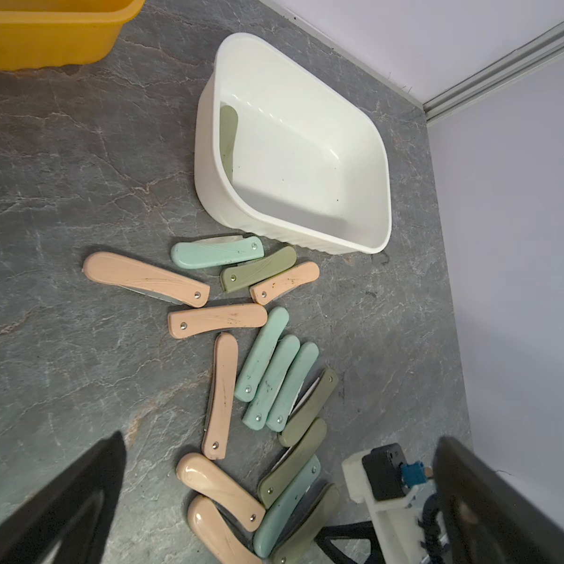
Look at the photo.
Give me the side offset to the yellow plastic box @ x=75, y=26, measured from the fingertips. Left: 4.8 inches.
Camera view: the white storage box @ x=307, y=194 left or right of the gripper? Right.
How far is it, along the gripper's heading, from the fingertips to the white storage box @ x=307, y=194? 13.2 inches.
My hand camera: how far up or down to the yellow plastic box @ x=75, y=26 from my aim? Up: 5.1 inches.
